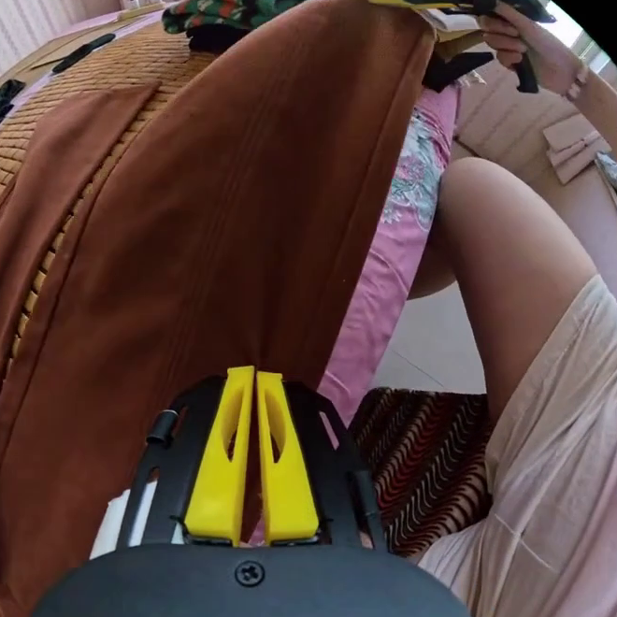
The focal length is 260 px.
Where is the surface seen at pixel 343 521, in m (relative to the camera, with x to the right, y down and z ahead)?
(0.012, 0.054, 0.054)

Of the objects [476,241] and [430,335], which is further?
[430,335]

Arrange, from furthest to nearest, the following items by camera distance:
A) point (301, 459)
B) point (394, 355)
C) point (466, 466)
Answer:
point (394, 355) > point (466, 466) > point (301, 459)

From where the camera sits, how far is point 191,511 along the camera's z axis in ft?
0.159

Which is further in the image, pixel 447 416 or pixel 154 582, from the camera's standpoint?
pixel 447 416

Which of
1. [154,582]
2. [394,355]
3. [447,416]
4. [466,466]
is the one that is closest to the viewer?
[154,582]

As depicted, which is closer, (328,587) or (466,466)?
(328,587)

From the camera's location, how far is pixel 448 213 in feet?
1.115

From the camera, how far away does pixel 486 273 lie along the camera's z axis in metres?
0.281

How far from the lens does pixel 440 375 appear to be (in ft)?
2.776

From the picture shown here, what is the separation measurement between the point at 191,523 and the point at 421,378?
890mm

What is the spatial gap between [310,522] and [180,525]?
3.4 centimetres

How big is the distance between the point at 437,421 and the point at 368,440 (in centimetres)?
19.2

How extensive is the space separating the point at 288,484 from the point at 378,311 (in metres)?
0.227

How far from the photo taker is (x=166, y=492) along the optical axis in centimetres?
5.1

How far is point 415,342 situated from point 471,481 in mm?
653

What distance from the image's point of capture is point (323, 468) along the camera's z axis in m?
0.069

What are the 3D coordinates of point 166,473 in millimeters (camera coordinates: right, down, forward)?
(-39, 46, 57)

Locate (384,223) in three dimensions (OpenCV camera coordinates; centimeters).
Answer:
(8.7, -9.7, 29.4)

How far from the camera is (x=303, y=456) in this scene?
0.073 meters

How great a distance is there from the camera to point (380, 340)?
274 millimetres

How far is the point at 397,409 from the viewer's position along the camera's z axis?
19.31 inches

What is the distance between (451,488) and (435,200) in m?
0.378
